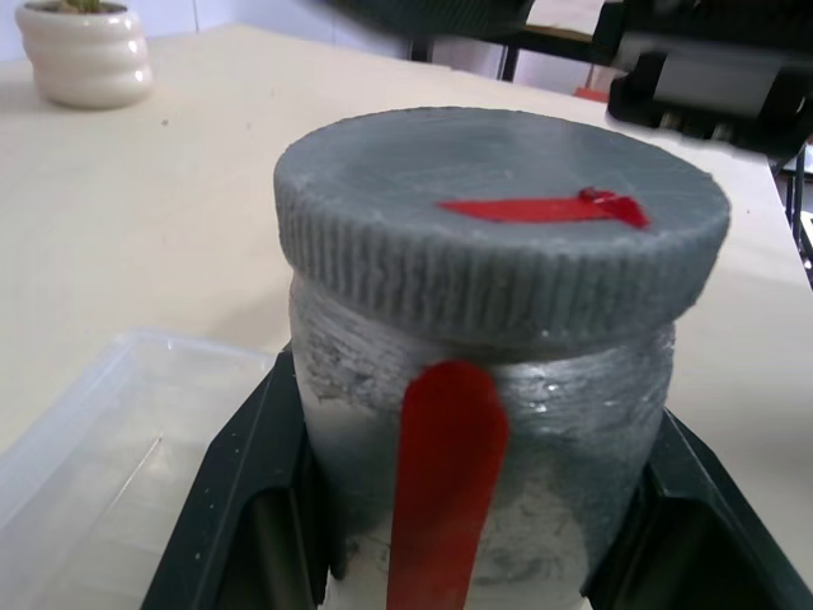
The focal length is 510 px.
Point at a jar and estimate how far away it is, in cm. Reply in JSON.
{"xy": [579, 359], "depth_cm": 5.5}
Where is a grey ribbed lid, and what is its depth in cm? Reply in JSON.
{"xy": [506, 299], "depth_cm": 5.2}
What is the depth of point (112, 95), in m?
0.496
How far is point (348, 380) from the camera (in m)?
0.056
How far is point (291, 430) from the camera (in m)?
0.064
